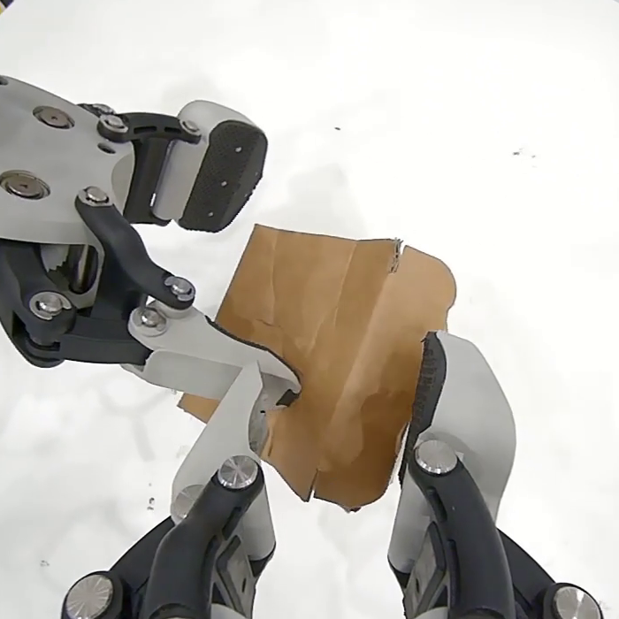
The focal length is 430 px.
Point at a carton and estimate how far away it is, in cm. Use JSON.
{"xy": [335, 313], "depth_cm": 14.1}
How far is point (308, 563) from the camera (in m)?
0.235
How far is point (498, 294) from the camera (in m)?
0.240
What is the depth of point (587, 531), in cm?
21.9
